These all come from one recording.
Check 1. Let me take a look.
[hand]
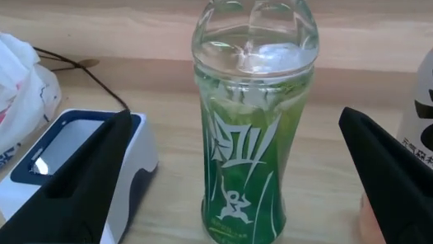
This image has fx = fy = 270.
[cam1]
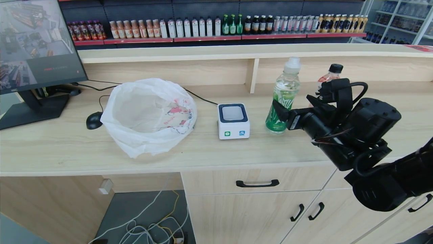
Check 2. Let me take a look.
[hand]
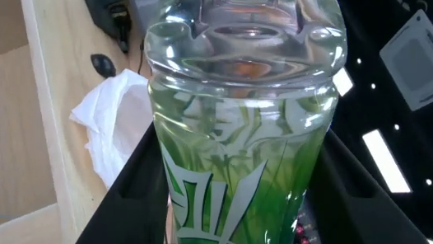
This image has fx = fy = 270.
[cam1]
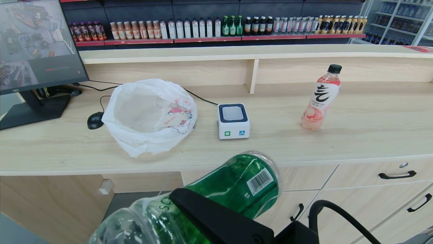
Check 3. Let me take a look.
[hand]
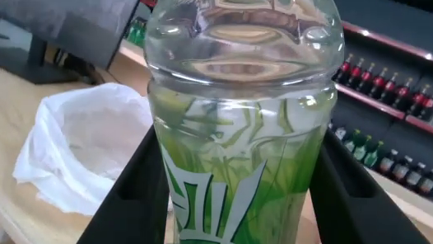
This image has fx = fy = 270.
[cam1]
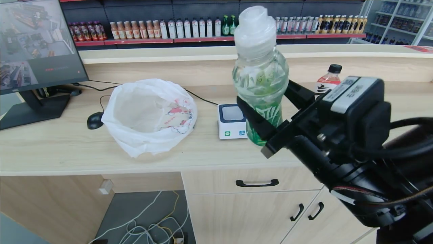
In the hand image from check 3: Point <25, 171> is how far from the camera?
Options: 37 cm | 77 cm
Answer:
37 cm
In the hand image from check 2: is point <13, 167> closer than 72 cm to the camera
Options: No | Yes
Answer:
No
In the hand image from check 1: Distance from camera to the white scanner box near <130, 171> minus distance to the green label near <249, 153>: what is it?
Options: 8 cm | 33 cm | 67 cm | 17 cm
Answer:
8 cm
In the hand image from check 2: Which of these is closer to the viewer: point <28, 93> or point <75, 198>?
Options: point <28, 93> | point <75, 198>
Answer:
point <75, 198>
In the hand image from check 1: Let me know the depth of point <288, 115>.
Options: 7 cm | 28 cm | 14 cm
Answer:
14 cm
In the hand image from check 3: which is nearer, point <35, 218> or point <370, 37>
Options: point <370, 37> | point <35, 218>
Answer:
point <35, 218>
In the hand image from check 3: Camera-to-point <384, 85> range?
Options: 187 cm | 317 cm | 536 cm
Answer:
187 cm
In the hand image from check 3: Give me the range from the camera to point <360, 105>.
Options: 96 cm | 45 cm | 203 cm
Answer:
203 cm
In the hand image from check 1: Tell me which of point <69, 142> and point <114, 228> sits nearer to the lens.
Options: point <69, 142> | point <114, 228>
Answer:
point <114, 228>
